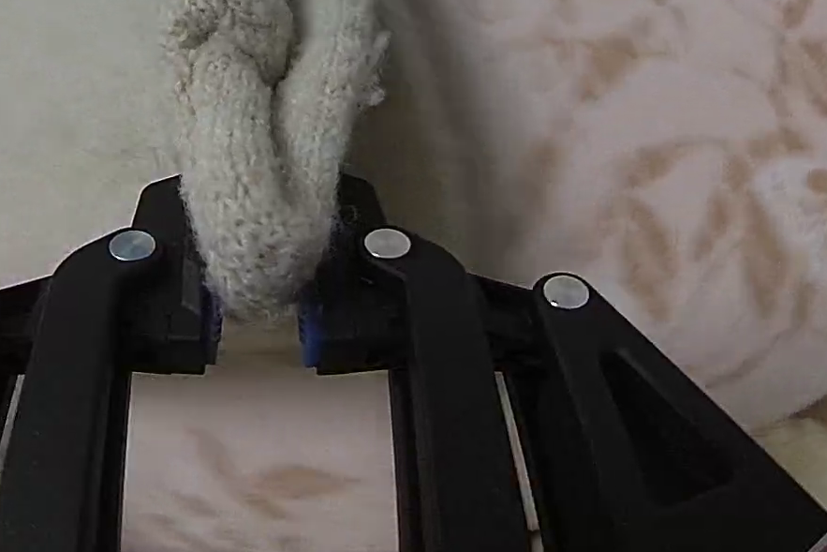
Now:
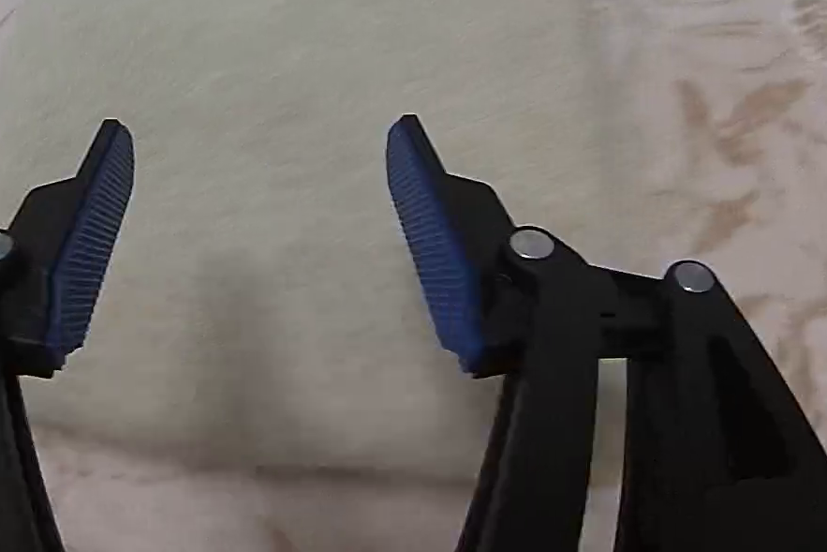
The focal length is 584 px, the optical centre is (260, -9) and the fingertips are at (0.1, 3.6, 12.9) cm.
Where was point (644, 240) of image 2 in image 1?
[507, 100]
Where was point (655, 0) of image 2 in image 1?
out of view
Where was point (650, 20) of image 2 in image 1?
out of view
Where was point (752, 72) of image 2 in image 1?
out of view
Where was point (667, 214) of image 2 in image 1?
[533, 67]
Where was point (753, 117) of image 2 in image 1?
out of view
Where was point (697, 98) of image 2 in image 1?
out of view
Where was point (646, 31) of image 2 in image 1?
out of view
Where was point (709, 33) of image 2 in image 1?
out of view
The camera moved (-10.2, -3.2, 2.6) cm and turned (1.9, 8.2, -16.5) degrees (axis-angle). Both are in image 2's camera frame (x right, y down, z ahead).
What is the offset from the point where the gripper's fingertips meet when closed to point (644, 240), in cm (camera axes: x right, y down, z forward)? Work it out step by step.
Match in image 1: (507, 100)
Lens distortion: too large to triangulate
Depth by eye ≈ 17.4 cm
Right of the camera ≈ 14.9 cm
Down from the camera ≈ 9.6 cm
From the fingertips = (right, down, depth) − fingertips = (14.9, 9.6, 17.4) − (0.1, 3.6, 12.9) = (14.8, 6.0, 4.5) cm
Would the fingertips close on that exact spot? no
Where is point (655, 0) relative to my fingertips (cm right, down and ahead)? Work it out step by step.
Match in image 1: out of view, so can't triangulate
Depth by eye ≈ 23.0 cm
Right of the camera ≈ 18.7 cm
Down from the camera ≈ 0.4 cm
From the fingertips = (right, down, depth) − fingertips = (18.7, 0.4, 23.0) − (0.1, 3.6, 12.9) = (18.6, -3.2, 10.1) cm
Would the fingertips close on that exact spot? no
